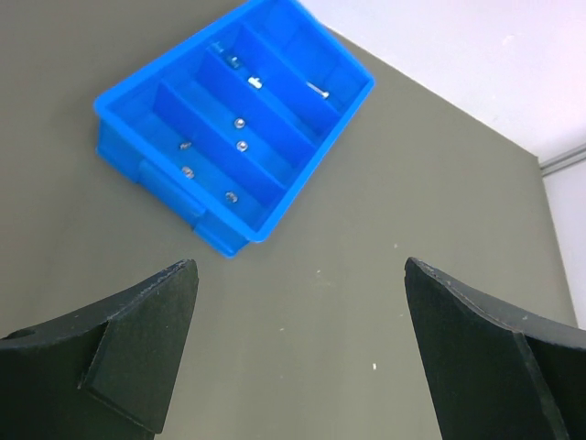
What's the depth of the point at 407,423 in this frame in cm? Round it. Answer in JSON.
Answer: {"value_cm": 46}
Compute the depth of the point at 256,178 in camera coordinates. Report lengths in cm. Round it. Answer in JSON.
Answer: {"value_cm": 42}
Pick the farther one: the point at 246,420 or the point at 180,38. Answer in JSON.
Answer: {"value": "point at 180,38"}
